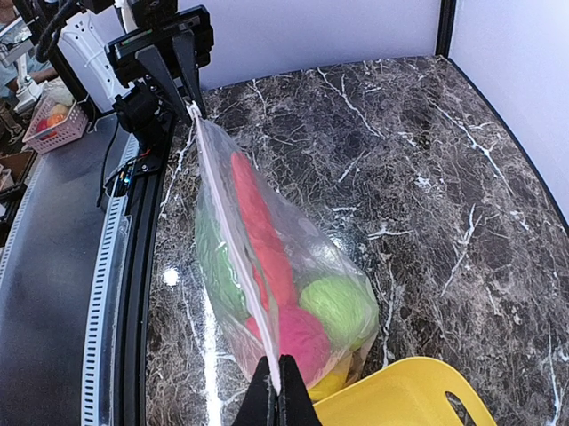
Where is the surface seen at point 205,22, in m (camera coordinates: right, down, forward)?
(-0.066, -0.180, 0.242)

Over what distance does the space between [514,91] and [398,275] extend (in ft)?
1.541

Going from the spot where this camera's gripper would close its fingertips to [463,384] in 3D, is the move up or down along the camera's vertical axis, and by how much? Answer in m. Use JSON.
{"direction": "down", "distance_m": 0.101}

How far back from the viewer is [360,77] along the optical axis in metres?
0.637

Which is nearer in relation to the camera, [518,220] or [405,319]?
[405,319]

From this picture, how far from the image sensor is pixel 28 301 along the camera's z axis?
18.43 inches

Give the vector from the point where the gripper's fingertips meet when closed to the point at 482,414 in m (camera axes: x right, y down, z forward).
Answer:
(0.186, 0.129, 0.096)

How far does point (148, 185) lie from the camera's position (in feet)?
1.865

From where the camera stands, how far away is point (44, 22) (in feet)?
1.198

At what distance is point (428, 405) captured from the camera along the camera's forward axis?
0.909 ft

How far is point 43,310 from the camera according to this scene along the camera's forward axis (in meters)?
0.453

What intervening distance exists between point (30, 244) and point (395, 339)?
762 mm

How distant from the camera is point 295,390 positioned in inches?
2.76

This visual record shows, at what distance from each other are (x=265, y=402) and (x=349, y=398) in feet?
0.964

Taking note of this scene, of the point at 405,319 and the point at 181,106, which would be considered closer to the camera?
the point at 181,106

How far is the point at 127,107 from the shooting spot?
0.504 metres

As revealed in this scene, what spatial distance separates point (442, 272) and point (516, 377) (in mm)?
190

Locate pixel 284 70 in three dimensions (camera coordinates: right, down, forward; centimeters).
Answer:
(2.3, -37.2, 73.3)

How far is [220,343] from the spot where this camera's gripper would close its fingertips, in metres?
0.323

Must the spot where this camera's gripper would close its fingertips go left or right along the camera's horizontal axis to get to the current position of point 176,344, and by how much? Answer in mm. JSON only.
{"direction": "left", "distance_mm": 142}

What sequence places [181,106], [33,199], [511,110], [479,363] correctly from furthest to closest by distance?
[33,199] → [511,110] → [479,363] → [181,106]

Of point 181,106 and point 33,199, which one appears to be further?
point 33,199

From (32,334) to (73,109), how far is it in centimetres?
59.9

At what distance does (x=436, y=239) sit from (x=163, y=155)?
534mm

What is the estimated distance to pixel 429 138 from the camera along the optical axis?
0.505 metres

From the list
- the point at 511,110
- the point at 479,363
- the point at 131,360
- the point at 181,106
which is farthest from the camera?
the point at 511,110

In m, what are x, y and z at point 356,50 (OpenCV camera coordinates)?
(0.207, -0.425, 0.696)
